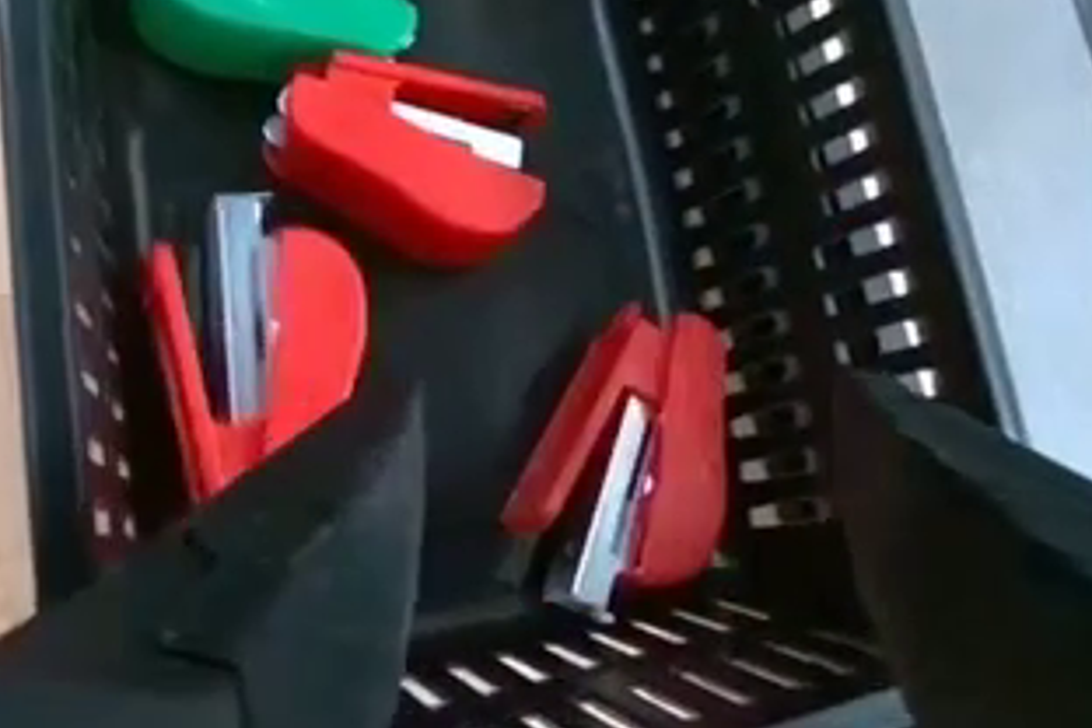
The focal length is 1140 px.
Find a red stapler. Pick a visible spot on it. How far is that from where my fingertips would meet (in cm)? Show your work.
Where the fingertips would meet: at (646, 424), depth ≈ 10.9 cm
Red stapler: at (390, 138), depth ≈ 15.6 cm
Ahead = object depth − fingertip depth = 15.6 − 10.9 = 4.7 cm
Right of the fingertips ≈ -3.1 cm
Down from the fingertips ≈ -3.1 cm
Distance = √(ahead² + right² + down²) = √(4.7² + (-3.1)² + (-3.1)²) = 6.4 cm
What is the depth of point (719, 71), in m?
0.177
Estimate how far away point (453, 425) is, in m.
0.165
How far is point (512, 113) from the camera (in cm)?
17.7
